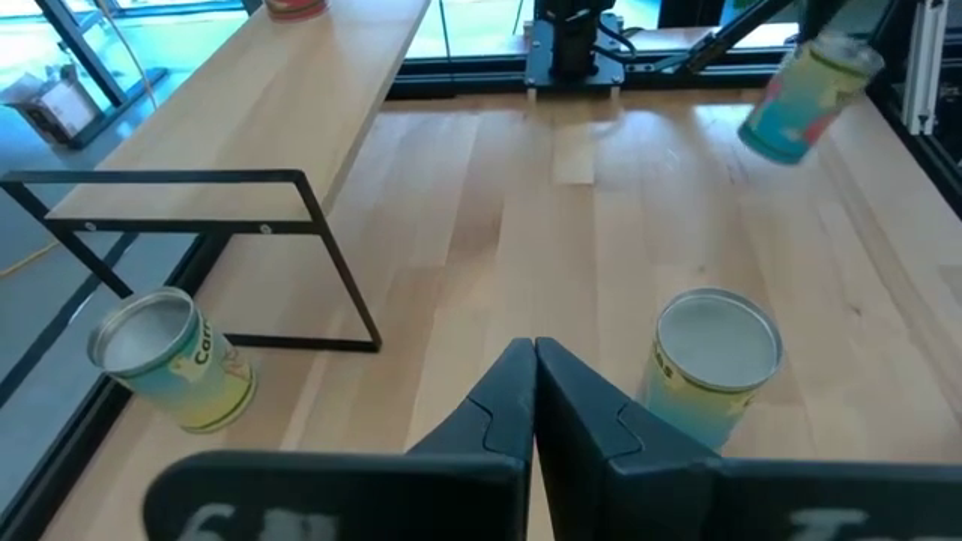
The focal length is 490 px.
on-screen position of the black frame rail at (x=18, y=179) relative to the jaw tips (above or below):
above
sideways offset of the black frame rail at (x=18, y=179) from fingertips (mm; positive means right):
-301
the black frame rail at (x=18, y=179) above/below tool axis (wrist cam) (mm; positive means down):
-9
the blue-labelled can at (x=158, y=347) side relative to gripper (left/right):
left
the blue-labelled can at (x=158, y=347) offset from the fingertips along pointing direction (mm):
189
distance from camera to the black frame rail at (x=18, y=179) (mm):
300
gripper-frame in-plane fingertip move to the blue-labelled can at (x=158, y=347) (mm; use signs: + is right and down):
[-229, 100]
